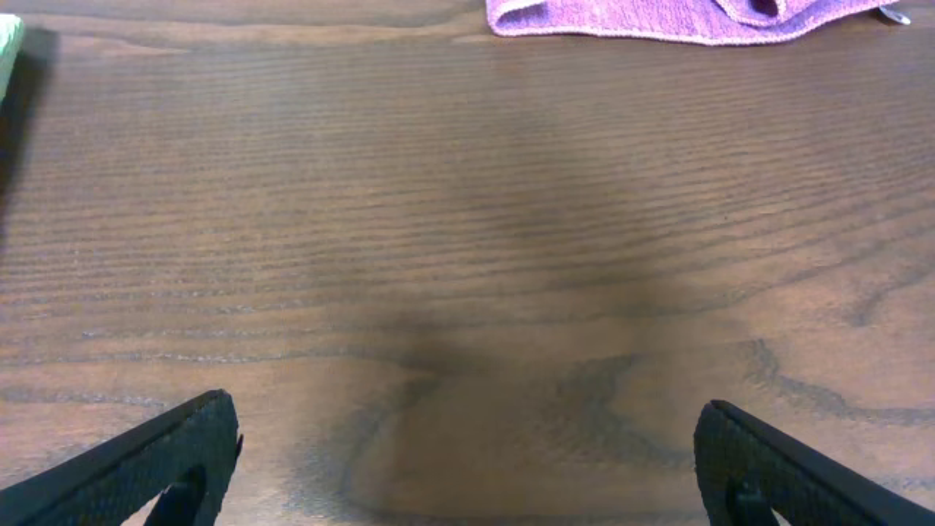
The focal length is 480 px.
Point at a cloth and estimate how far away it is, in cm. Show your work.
Pixel: (712, 22)
Opposite edges: (488, 22), (826, 22)
Size in pixels = 826 - 488 = 338 px
True size: about 19.7 cm
Depth = focal length * true size / size in pixels = 480 * 19.7 / 338 = 28.0 cm
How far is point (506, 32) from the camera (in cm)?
25.9
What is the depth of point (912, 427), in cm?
17.9
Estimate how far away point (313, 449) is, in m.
0.162
